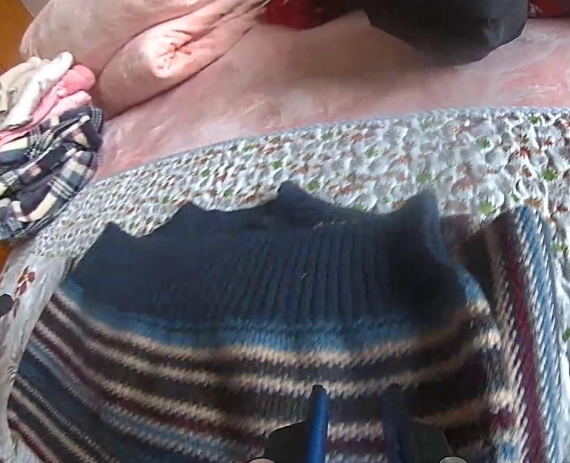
Q: Check whether the camera can see a striped knit sweater.
A: Yes
